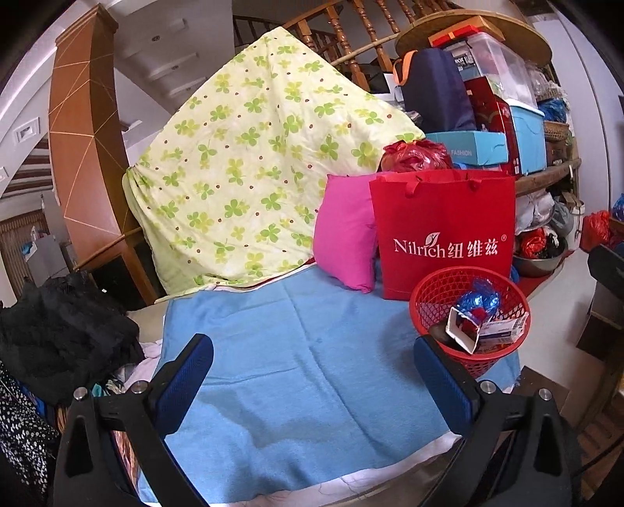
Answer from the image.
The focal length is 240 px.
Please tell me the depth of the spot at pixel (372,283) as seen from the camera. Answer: Approx. 72.7 cm
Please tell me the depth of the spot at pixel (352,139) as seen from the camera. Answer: Approx. 78.8 cm
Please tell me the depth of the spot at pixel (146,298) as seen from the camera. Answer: Approx. 102.2 cm
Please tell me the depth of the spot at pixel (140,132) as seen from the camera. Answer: Approx. 302.5 cm
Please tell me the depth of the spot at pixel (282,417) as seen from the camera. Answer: Approx. 39.6 cm
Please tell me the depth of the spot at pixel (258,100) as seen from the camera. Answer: Approx. 102.9 cm
